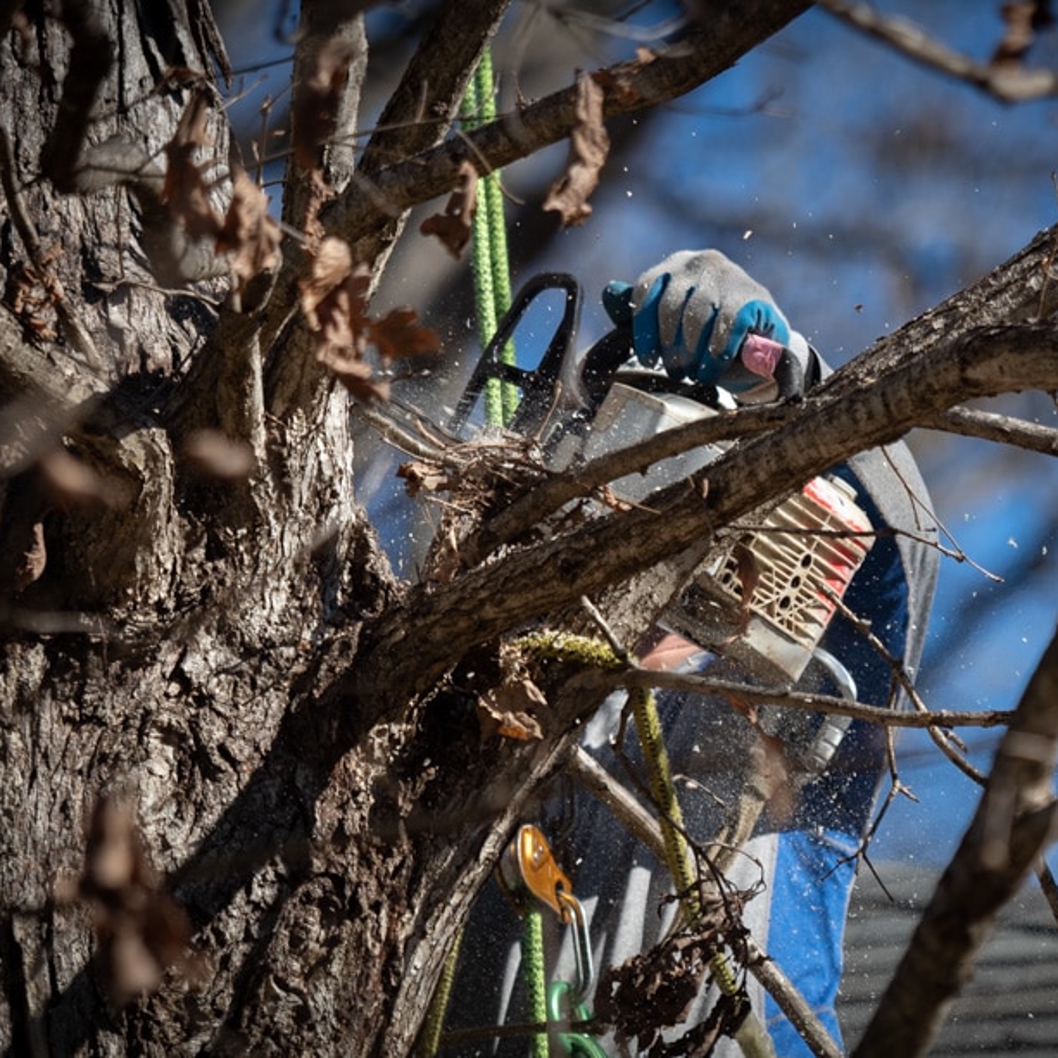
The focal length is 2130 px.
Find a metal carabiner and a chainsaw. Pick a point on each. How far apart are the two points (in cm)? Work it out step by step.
Metal carabiner: at (551, 893), depth ≈ 176.3 cm
Chainsaw: at (649, 408), depth ≈ 176.3 cm
Difference in the image plane ≈ 41.0 cm
Depth difference = 176.3 − 176.3 = 0.0 cm
Total distance = √(difference in the image plane² + depth difference²) = √(41.0² + 0.0²) = 41.0 cm
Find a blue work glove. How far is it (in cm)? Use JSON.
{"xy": [698, 316], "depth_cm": 187.9}
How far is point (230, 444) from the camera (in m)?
1.39
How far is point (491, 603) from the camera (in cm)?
140.8
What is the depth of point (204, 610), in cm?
141.6
